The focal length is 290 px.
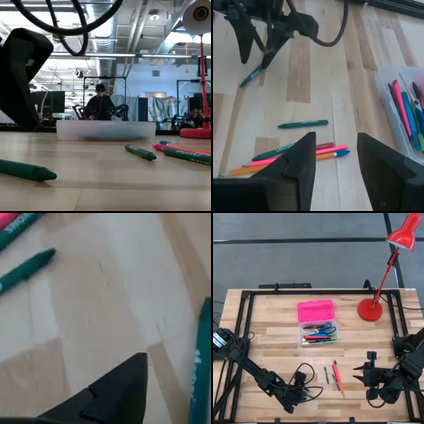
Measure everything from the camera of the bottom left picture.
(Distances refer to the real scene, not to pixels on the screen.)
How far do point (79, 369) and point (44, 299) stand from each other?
52mm

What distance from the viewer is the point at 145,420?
0.130 m

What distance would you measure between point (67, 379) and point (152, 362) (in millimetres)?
45

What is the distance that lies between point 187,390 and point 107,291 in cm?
7.1

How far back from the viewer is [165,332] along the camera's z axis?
14.1 cm

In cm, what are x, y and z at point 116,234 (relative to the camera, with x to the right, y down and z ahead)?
(0.8, -5.2, 17.8)

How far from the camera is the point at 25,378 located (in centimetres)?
16.5

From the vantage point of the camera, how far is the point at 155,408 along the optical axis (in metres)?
0.130

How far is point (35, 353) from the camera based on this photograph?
169mm

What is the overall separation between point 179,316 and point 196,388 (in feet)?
0.125

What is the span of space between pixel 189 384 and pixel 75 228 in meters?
0.125

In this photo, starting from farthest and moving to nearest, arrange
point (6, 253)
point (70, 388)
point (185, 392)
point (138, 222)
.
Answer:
point (6, 253) > point (138, 222) > point (70, 388) > point (185, 392)

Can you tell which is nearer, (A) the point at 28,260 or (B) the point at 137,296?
(B) the point at 137,296

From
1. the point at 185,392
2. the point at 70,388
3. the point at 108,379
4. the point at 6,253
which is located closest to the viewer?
the point at 108,379

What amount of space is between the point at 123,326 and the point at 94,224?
7.6cm

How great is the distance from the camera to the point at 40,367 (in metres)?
0.164

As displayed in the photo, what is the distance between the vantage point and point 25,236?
8.23 inches

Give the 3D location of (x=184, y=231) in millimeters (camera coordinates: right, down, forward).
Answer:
(45, -51, 160)

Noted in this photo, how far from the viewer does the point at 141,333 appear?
147 millimetres

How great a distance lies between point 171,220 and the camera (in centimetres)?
16.6

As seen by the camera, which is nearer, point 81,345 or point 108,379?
point 108,379

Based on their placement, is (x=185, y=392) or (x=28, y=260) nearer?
(x=185, y=392)

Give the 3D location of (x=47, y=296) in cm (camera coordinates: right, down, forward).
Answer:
(-3.3, -1.3, 18.1)
